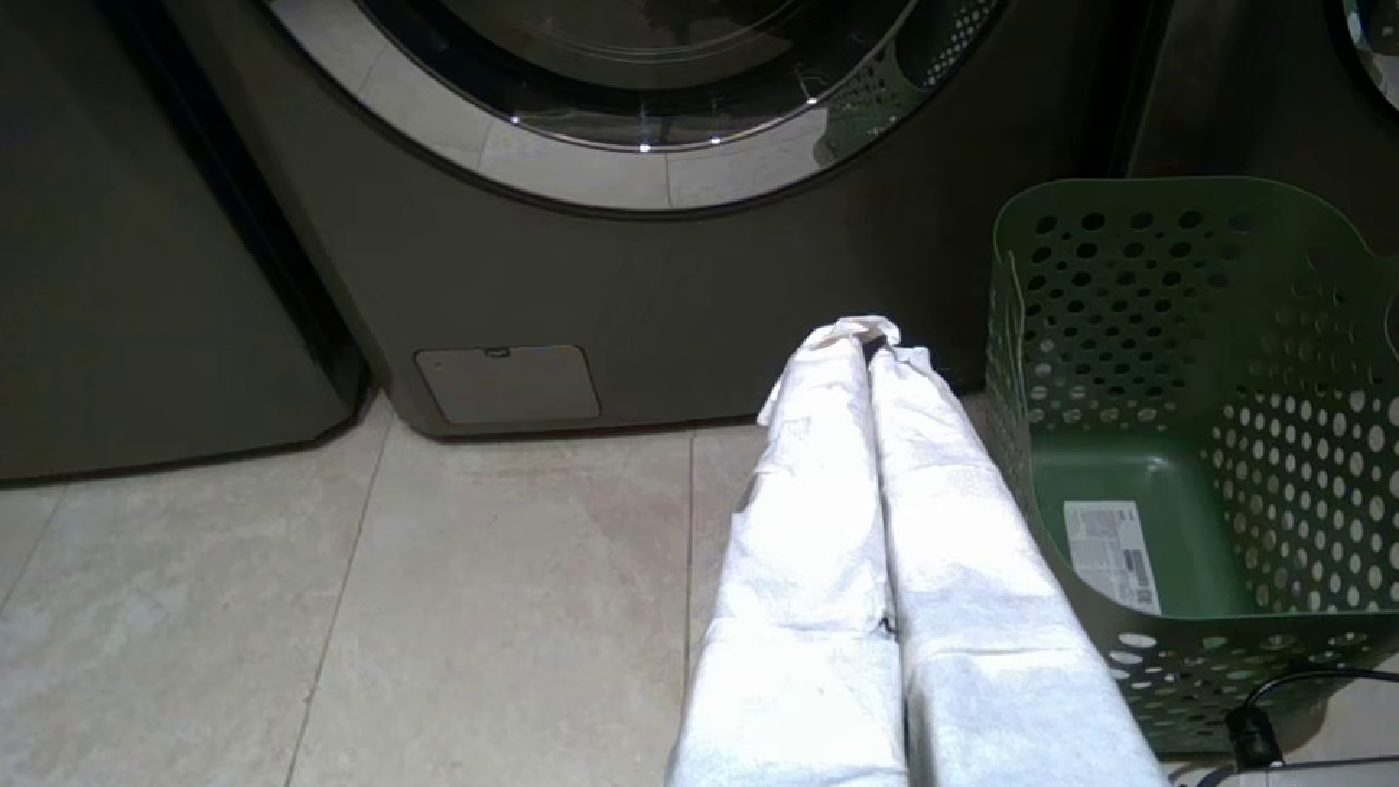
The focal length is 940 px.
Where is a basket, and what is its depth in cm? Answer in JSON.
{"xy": [1269, 509], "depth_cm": 78.9}
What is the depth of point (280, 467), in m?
0.993
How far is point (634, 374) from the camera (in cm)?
91.8
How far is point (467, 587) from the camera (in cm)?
89.1
